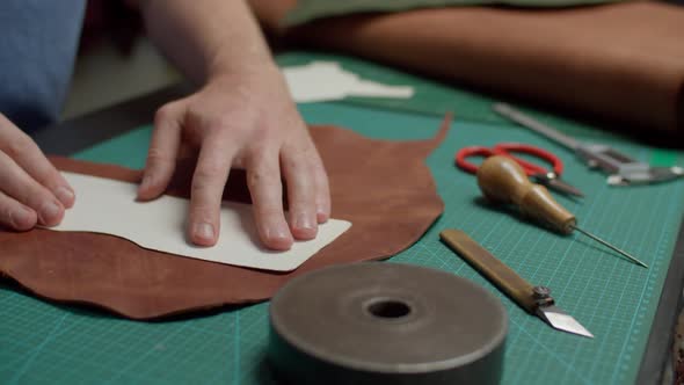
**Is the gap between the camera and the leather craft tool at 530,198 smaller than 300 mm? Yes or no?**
No.

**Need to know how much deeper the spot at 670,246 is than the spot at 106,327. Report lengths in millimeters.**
Something like 102 mm.

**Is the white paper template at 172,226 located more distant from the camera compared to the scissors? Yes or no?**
No.

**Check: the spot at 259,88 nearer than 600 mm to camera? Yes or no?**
No.

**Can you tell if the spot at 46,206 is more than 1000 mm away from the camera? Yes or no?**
No.

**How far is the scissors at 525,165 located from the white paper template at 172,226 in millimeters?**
About 292 mm.

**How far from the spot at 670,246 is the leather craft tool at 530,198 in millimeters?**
About 97 mm apart.

